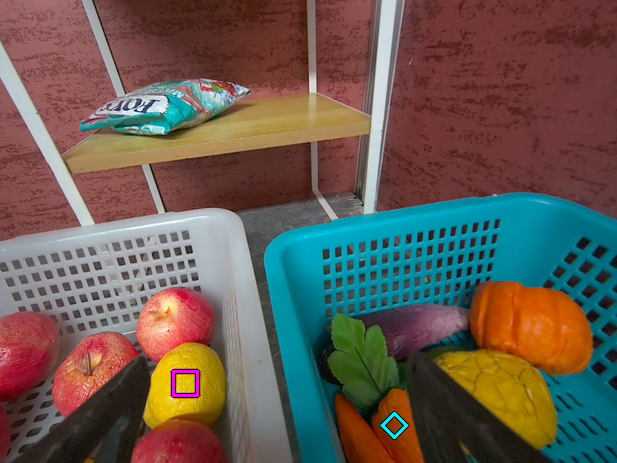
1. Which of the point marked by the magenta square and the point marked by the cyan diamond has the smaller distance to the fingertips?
It's the point marked by the magenta square that's closer.
